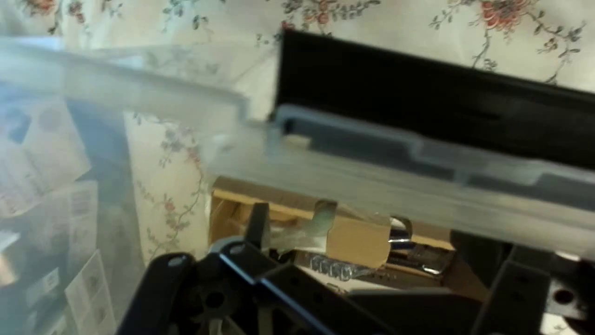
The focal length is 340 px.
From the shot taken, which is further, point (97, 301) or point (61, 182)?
point (97, 301)

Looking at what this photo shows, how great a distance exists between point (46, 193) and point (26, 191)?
0.018 meters

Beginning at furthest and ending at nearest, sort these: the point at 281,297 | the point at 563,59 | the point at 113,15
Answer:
the point at 113,15, the point at 563,59, the point at 281,297

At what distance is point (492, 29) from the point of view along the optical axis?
283 millimetres

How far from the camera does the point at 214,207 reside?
0.330 m

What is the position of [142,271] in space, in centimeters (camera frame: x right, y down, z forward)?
(-23.2, 15.0, 50.4)

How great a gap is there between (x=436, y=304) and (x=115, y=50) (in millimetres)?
388

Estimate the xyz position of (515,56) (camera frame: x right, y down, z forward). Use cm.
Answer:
(18.2, -9.6, 28.8)

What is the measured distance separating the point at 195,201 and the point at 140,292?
0.346 m

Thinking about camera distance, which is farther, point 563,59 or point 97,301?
point 97,301

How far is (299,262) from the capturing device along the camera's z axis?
0.423 meters

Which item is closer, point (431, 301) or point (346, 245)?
point (431, 301)

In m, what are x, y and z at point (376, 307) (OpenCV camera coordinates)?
(0.020, 0.036, 0.090)

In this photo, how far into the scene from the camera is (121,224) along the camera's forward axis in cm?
43.9

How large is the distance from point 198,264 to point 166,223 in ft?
1.216

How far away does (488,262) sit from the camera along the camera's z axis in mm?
131

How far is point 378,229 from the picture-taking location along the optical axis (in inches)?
11.98

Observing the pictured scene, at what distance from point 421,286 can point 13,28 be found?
54.6 cm

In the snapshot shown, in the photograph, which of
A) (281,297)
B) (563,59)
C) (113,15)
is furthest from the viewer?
(113,15)

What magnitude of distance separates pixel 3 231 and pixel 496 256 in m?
0.346

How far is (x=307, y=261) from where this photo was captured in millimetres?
419

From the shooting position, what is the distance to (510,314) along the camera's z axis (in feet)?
0.253

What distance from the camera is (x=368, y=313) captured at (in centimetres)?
7.7
